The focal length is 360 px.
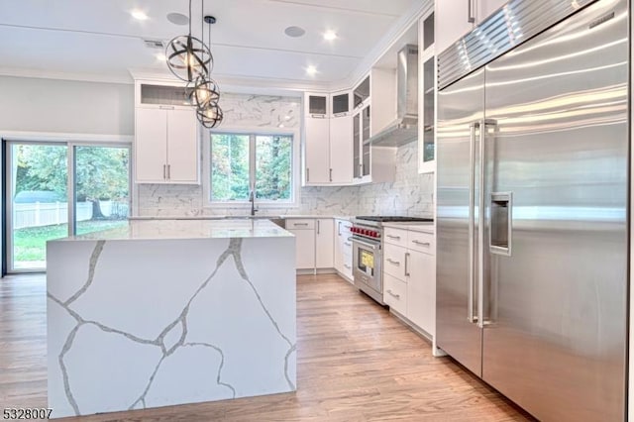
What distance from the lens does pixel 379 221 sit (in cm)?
373

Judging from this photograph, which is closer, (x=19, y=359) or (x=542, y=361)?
(x=542, y=361)

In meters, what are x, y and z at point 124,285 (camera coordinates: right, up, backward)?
(-1.01, -0.39, -1.89)

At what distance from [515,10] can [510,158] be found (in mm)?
734

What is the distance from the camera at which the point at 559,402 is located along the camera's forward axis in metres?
1.57

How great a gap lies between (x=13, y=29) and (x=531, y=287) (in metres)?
5.33

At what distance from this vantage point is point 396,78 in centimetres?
446

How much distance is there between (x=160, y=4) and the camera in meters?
3.35

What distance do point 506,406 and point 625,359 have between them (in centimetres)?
86

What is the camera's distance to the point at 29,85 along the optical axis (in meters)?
5.13

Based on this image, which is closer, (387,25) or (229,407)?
(229,407)

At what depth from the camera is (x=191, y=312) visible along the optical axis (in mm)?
1965

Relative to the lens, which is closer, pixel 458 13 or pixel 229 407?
pixel 229 407

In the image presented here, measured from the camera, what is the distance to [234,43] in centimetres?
417

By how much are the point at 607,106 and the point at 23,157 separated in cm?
673

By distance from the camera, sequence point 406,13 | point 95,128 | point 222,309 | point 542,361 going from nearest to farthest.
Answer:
point 542,361
point 222,309
point 406,13
point 95,128

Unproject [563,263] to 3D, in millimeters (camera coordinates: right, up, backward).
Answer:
(1049, -226, -1532)

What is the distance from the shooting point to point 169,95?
17.1 ft

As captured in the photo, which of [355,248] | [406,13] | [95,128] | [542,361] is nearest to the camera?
[542,361]

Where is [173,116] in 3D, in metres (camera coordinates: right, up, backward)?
(-2.07, 1.37, -5.20)

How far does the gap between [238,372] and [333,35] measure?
3.54 metres

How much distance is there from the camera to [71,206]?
5.31 metres

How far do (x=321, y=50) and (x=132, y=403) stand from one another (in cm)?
402
